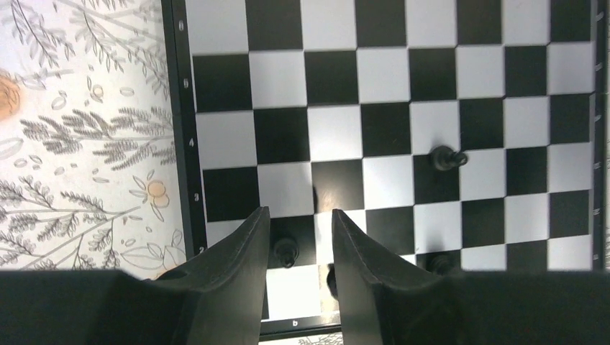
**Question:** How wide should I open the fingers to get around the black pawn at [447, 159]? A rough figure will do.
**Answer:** 0.02 m

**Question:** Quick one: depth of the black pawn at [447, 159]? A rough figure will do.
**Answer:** 0.19 m

